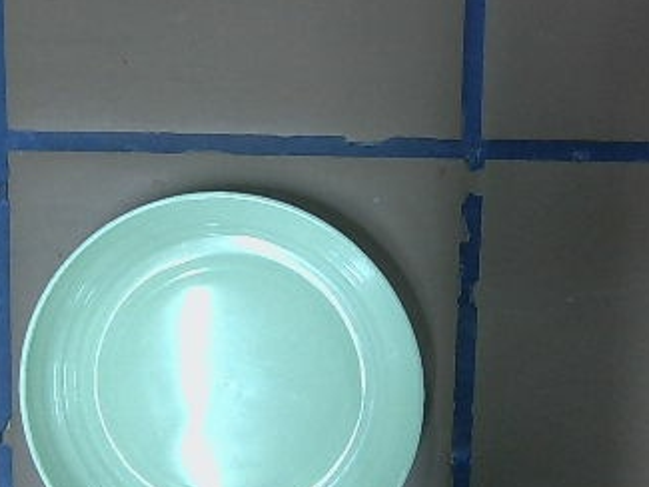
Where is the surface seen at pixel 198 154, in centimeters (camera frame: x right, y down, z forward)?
(-6.4, -4.5, 47.4)

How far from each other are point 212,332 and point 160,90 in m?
0.126

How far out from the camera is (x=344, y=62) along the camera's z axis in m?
0.467

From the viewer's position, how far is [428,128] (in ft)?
1.537

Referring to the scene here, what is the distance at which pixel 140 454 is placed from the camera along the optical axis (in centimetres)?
48.3

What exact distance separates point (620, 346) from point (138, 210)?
0.828ft

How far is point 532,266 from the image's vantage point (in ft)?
1.550

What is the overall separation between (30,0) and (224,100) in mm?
110

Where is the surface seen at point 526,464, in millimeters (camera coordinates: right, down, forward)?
(105, 115, 481)

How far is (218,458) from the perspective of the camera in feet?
1.583

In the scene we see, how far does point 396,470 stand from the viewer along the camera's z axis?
1.536 feet

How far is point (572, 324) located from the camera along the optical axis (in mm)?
474

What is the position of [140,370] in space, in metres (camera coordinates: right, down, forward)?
(-0.096, 0.066, 0.479)

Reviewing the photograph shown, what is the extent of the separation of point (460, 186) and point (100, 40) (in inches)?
7.72

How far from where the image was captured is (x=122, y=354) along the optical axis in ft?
1.568

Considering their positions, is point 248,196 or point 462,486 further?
point 462,486

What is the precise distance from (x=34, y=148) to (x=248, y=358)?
15.4 cm

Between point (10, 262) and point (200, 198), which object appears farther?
point (10, 262)

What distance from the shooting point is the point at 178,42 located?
0.470m

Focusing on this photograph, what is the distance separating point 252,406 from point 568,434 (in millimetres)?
165
